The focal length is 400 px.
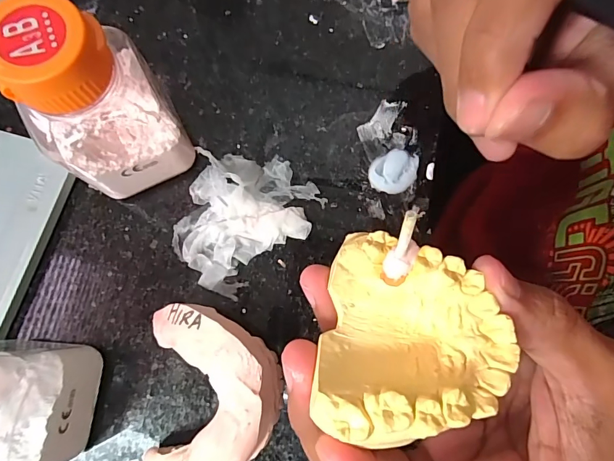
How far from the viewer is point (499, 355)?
10.3cm

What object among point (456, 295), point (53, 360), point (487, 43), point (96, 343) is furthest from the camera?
point (96, 343)

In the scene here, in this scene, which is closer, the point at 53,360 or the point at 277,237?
the point at 53,360

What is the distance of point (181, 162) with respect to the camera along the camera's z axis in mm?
173

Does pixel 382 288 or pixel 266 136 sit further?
pixel 266 136

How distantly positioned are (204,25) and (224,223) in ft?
0.327

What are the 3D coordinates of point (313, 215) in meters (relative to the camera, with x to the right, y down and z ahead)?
(0.003, -0.007, 0.172)

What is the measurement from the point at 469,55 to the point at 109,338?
160 mm

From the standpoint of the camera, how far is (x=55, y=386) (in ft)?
0.434

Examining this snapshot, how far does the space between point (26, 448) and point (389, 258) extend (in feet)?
0.410

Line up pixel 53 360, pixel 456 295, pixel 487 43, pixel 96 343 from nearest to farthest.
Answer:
pixel 487 43 < pixel 456 295 < pixel 53 360 < pixel 96 343

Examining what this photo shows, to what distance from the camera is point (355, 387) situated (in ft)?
0.331

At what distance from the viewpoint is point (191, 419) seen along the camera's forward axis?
15.5 cm

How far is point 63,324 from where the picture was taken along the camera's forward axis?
0.163 meters

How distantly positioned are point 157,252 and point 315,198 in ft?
0.231

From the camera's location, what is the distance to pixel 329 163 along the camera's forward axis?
0.583 feet

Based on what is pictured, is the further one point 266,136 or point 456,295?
point 266,136

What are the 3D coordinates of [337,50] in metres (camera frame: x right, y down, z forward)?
(0.015, -0.087, 0.191)

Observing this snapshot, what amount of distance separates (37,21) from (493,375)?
15.5cm

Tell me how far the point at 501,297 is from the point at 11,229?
186mm

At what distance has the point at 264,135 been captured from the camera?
0.181 meters

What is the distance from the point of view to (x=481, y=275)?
11.1 cm

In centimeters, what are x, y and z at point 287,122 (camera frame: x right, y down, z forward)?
(-0.9, -4.9, 18.3)
